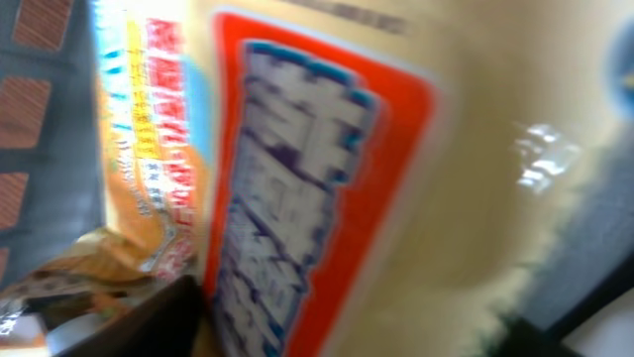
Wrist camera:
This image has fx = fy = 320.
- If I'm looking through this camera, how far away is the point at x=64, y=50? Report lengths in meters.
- ~0.103 m.
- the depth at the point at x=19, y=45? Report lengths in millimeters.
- ~95 mm.
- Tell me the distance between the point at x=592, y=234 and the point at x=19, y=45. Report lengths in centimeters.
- ~17.0 cm.
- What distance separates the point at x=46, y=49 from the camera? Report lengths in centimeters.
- ~10.0 cm.
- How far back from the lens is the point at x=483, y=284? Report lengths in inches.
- ~2.9 in.
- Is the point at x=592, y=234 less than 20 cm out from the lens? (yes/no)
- Yes.
